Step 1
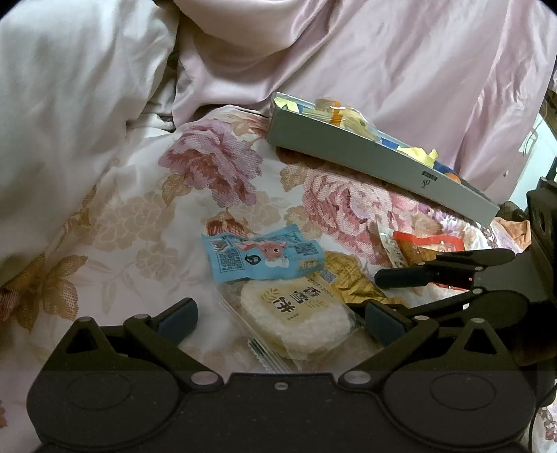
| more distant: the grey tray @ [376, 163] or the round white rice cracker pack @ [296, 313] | The grey tray. |
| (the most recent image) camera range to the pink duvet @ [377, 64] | 44.6 cm. |
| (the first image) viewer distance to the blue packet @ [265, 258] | 18.1 cm. |
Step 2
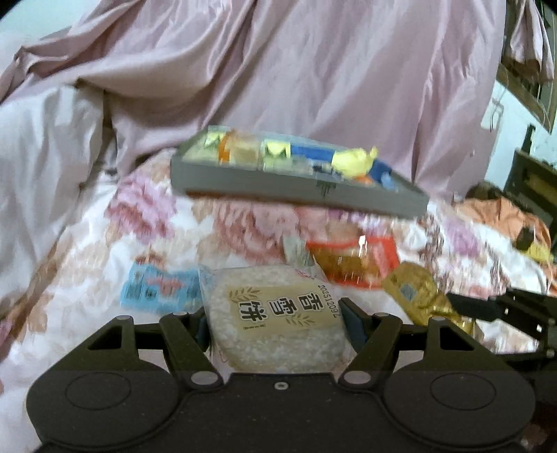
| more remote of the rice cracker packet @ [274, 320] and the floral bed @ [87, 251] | The floral bed. |
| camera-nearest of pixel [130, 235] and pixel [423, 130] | Pixel [130, 235]. |
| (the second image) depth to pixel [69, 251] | 23.8 cm. |
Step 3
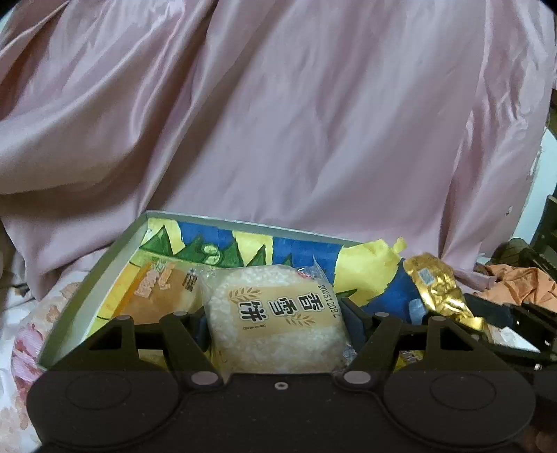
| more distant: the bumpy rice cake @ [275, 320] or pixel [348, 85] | Pixel [348, 85]. |
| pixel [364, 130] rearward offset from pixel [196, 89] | 11.1 cm. |
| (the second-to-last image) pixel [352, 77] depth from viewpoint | 48.8 cm. |
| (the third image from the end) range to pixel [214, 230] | 21.1 cm. |
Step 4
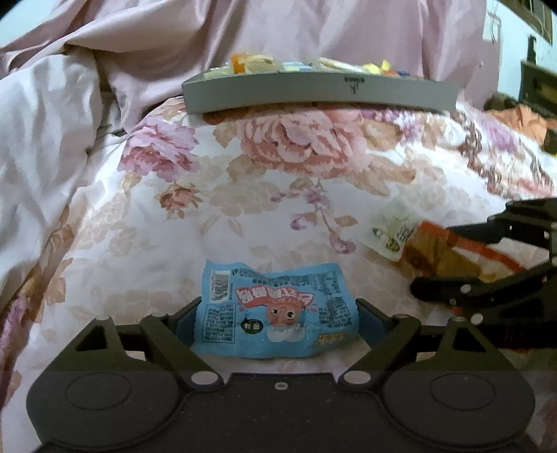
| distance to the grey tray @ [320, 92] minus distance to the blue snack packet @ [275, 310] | 11.2 cm. |
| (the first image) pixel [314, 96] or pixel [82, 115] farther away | Pixel [314, 96]. |
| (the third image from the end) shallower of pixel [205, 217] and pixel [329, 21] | Pixel [205, 217]. |
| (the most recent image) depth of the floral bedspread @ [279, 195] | 23.6 cm. |
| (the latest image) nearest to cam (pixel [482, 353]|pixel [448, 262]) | Pixel [482, 353]. |
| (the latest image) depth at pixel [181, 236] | 19.7 cm. |
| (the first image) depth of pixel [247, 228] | 23.0 cm. |
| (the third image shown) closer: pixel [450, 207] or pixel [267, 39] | Pixel [267, 39]. |
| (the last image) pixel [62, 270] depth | 16.4 cm. |
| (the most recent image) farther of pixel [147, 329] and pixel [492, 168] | Pixel [492, 168]. |
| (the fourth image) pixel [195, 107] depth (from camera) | 23.3 cm. |
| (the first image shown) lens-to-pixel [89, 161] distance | 15.1 cm. |
